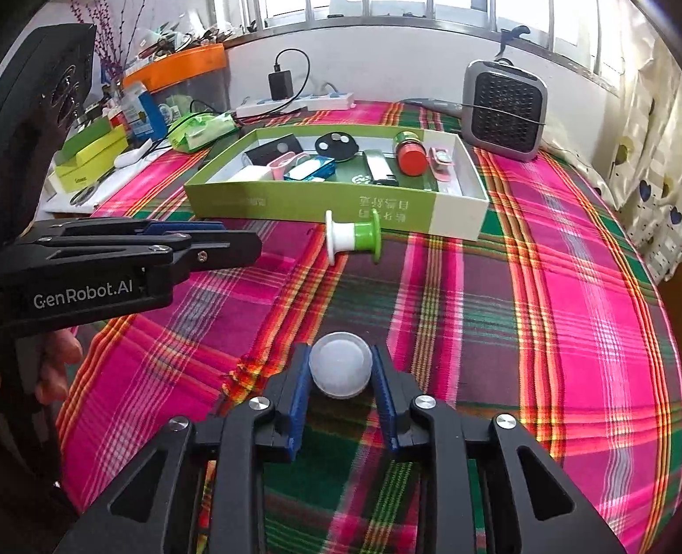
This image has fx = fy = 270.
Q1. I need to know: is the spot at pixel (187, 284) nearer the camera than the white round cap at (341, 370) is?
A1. No.

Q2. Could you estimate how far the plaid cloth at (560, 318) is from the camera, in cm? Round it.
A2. That's 13 centimeters.

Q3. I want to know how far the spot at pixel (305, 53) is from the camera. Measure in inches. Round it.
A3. 18 inches from the camera.

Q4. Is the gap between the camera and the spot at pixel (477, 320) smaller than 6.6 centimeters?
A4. No.

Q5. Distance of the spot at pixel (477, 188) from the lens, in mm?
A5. Approximately 172 millimeters.

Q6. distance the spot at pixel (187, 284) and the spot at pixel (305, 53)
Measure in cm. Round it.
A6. ~61 centimeters

